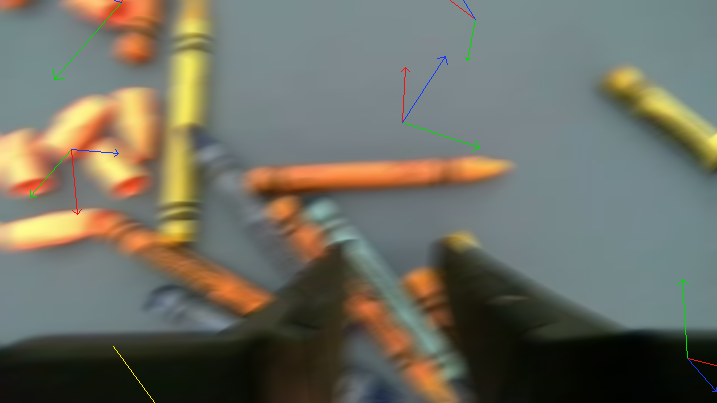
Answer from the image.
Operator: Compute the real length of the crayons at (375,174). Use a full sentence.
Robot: The longest visible dimension of the crayons at (375,174) is 9.4 cm.
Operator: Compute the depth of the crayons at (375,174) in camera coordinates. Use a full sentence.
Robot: The camera sees the crayons at (375,174) at a depth of 12.9 cm.
